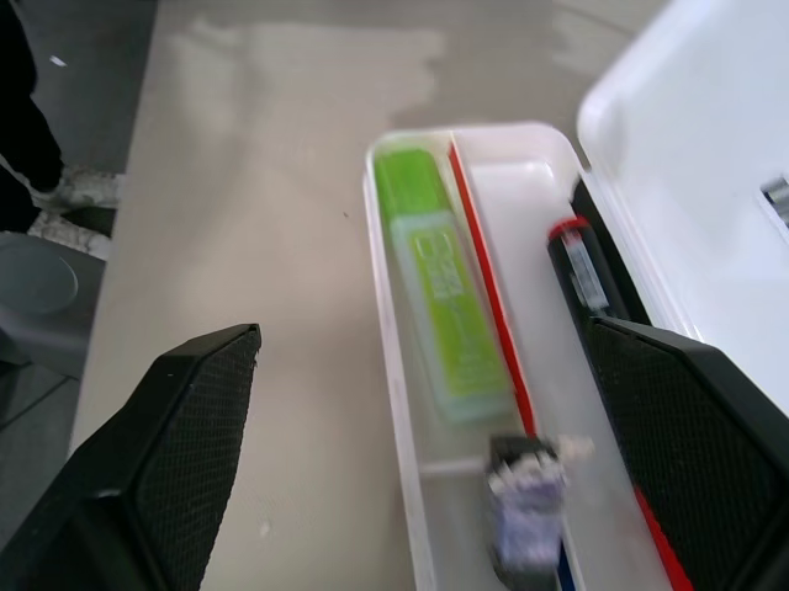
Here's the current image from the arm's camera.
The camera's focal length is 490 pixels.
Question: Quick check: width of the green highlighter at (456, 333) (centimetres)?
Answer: 2.4 cm

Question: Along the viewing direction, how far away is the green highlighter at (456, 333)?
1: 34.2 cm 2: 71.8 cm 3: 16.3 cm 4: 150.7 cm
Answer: 3

